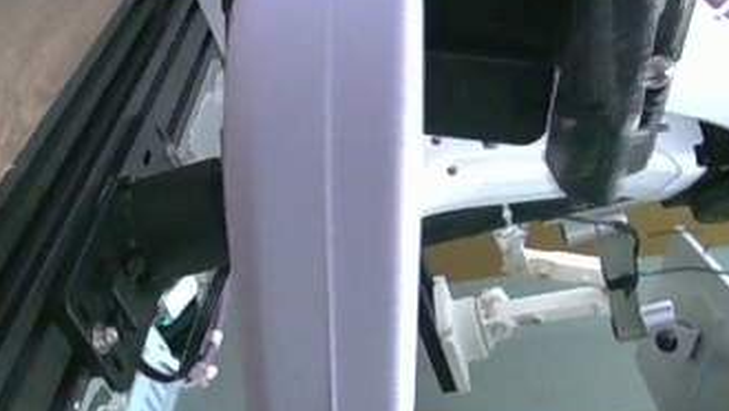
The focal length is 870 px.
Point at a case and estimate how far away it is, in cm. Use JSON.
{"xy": [323, 98], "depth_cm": 5.4}
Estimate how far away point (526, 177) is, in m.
0.469
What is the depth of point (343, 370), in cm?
6.1
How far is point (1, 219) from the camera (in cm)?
40.1
